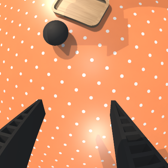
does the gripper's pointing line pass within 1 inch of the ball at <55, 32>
Nope.
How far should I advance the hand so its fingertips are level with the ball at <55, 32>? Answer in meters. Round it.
Estimated 0.09 meters.
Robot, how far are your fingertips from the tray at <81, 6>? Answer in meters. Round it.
The fingertips are 0.18 meters from the tray at <81, 6>.
